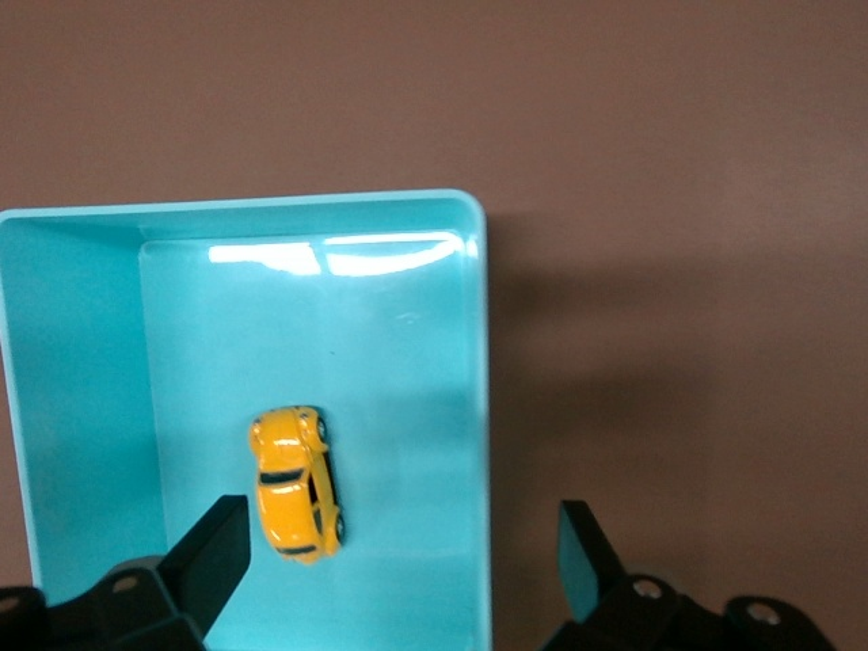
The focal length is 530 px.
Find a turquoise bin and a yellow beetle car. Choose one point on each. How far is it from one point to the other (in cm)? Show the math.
Turquoise bin: pixel (160, 322), depth ~ 35.9 cm
Yellow beetle car: pixel (300, 511), depth ~ 32.6 cm
Difference in the image plane ~ 15.8 cm
Depth difference = 35.9 - 32.6 = 3.3 cm
Straight-line distance = sqrt(difference in the image plane**2 + depth difference**2) = sqrt(15.8**2 + 3.3**2) = 16.1 cm
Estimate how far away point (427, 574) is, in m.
0.36
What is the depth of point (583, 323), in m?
0.34
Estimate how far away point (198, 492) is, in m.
0.37
